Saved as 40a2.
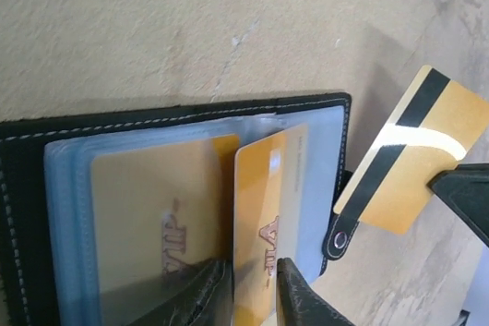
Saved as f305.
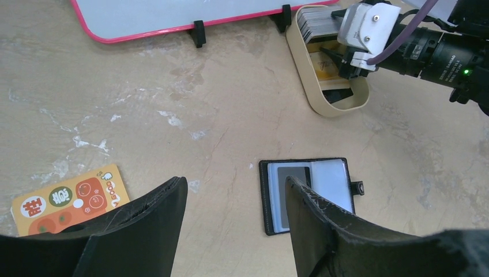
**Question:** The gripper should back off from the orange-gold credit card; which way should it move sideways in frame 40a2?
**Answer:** left

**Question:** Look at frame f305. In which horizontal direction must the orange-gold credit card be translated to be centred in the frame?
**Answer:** right

